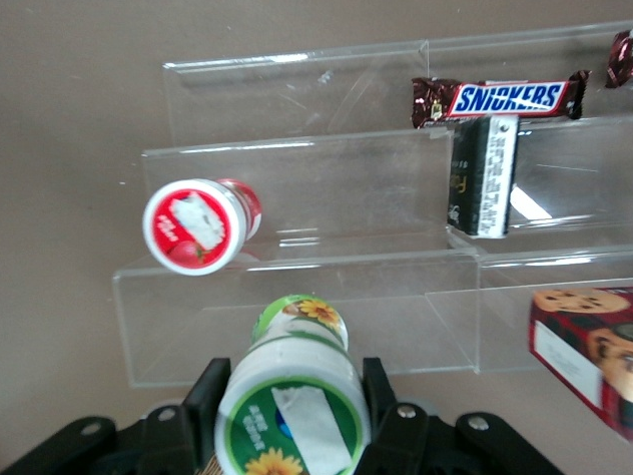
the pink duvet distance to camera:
Can't see any pink duvet.
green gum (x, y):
(294,393)
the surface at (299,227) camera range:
0.383 m.
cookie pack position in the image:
(589,354)
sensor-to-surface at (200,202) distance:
0.214 m.
